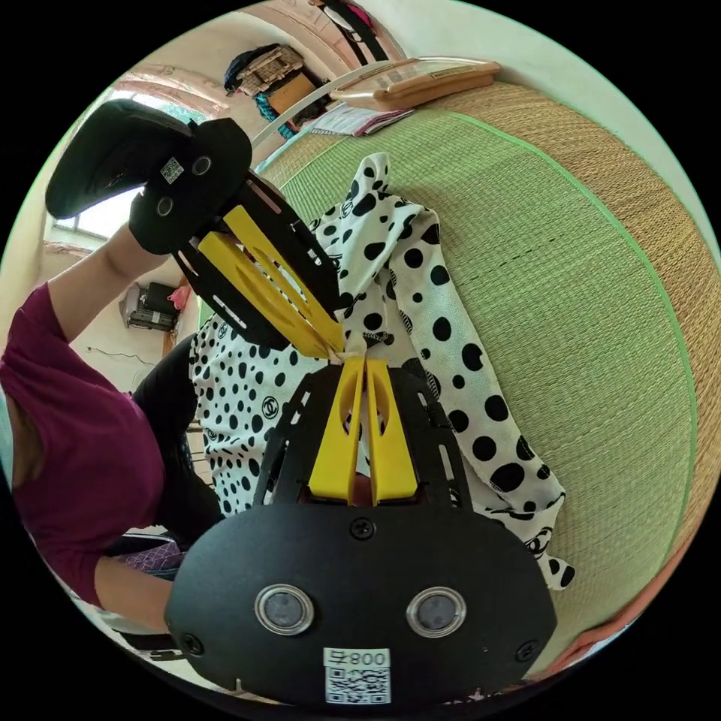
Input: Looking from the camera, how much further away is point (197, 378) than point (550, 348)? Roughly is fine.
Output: 219 mm
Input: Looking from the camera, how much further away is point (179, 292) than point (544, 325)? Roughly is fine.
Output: 2073 mm
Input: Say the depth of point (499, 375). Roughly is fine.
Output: 133 mm
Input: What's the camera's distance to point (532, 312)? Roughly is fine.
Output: 122 mm
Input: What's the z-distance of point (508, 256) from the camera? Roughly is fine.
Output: 133 mm
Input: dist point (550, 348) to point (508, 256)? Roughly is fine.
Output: 80 mm
